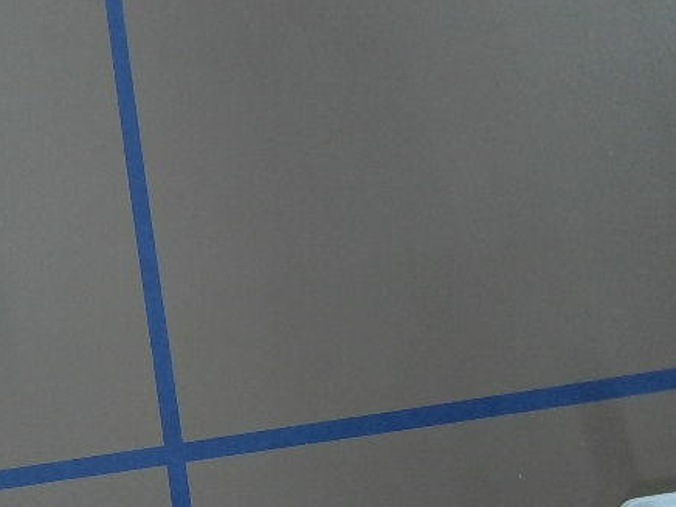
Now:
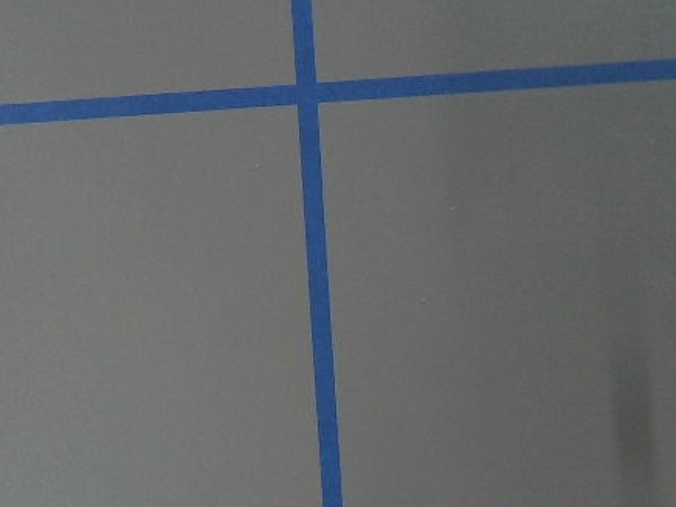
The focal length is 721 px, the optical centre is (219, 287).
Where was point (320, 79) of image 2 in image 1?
[186, 439]
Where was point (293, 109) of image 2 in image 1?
[163, 469]
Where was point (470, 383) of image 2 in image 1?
out of view
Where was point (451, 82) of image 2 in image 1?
[310, 433]
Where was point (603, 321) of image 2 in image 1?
out of view
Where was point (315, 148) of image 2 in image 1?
[187, 506]
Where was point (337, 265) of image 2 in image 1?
out of view
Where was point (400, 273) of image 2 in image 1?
out of view
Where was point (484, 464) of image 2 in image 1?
out of view
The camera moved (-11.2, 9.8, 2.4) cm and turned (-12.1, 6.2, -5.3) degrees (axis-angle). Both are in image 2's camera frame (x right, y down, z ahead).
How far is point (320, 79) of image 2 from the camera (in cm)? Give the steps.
In image 1: (186, 439)
Lens distortion: small
Corrected for the turn = (186, 439) rotated by (12.1, -6.2, 5.3) degrees = (102, 278)
Disparity in x = 102 − 320 = -218 px
Pixels from centre = 102 − 219 = -117 px
Depth = (focal length × move right − pixels from centre × move ahead) / disparity = (721 × (-11.2) − (-117) × 2.4) / (-218) = (-8075.2 − (-280.8)) / (-218) = -7794.4 / (-218) = 35.8 cm
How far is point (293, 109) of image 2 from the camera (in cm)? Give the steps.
In image 1: (163, 469)
Lens distortion: small
Corrected for the turn = (163, 469) rotated by (12.1, -6.2, 5.3) degrees = (77, 305)
Disparity in x = 77 − 293 = -216 px
Pixels from centre = 77 − 219 = -142 px
Depth = (focal length × move right − pixels from centre × move ahead) / disparity = (721 × (-11.2) − (-142) × 2.4) / (-216) = (-8075.2 − (-340.8)) / (-216) = -7734.4 / (-216) = 35.8 cm
